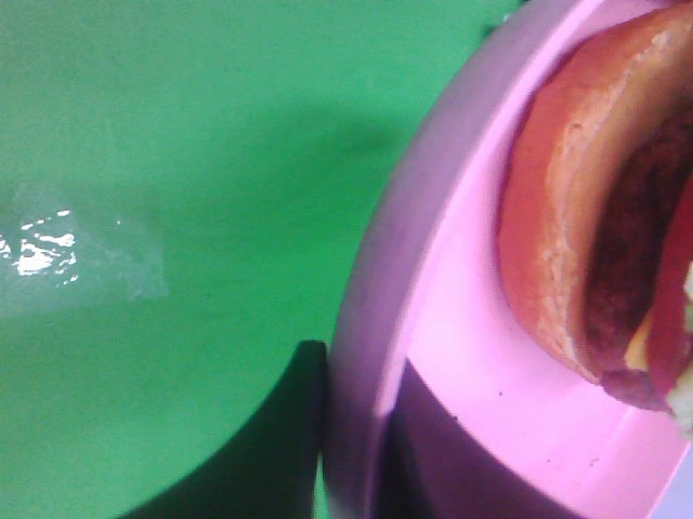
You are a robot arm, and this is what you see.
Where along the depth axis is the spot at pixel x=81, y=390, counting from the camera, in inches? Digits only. 9.9
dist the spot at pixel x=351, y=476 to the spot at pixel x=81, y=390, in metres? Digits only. 0.206
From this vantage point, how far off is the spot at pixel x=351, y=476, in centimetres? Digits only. 8.8
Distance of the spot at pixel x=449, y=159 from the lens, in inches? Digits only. 3.3
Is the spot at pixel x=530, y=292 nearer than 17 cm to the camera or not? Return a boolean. true
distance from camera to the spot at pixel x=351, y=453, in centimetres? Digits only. 8.7
